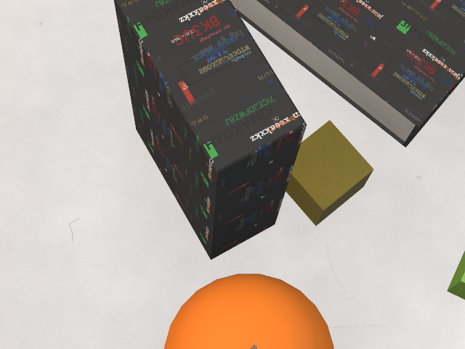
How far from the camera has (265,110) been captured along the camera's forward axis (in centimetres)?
40.0

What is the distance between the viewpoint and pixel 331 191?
53.1 cm

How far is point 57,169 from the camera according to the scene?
1.852 feet

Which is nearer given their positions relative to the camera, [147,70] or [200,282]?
[147,70]

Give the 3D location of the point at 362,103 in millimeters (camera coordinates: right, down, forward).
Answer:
(72, -39, 573)

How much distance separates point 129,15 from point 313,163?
0.160 meters

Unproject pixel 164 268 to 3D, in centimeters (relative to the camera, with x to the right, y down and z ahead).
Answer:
(-3.6, 5.0, 55.2)

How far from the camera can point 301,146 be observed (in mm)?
537

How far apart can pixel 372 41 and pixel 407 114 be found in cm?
4.4

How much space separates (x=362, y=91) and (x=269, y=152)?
0.167 metres

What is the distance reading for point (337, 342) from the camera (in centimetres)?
54.4

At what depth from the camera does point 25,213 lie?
55.7 cm

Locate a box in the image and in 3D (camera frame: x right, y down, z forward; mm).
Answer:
[210,115], at (-8, -23, 398)

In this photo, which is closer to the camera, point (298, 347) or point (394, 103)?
point (298, 347)

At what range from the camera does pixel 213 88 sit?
0.401 metres

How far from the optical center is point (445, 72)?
1.802 ft

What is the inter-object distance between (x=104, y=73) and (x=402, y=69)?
163mm

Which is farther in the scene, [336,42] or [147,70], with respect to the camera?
[336,42]
